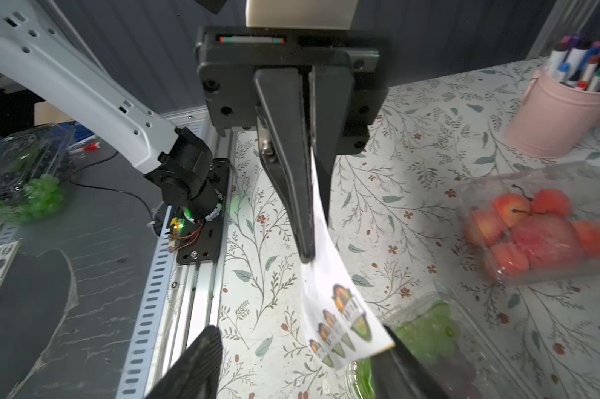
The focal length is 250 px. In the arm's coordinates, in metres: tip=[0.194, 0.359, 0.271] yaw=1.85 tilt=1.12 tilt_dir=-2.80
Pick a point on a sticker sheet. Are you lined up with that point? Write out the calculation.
Sticker sheet: at (343, 319)
Spot straight below the gripper: (329, 385)
Offset right in the image ≈ 0.017 m
Offset up in the image ≈ 0.005 m
Image right, in the arm's axes = (cos(yaw), sin(yaw)) = (cos(1.85), sin(1.85)) = (-0.276, 0.961)
Image up, in the arm's axes = (-sin(yaw), cos(yaw)) = (-0.961, -0.276)
Move = offset right × image right + offset up × image up = 0.017 × (-0.276, 0.961) + 0.005 × (-0.961, -0.276) = (-0.009, 0.015) m
Goal = tip + move = (0.194, 0.359) + (-0.009, 0.015) = (0.185, 0.374) m
Distance to move = √((-0.009)² + 0.015²) = 0.017 m
Lined up (within 0.02 m)? 0.017 < 0.02, so yes
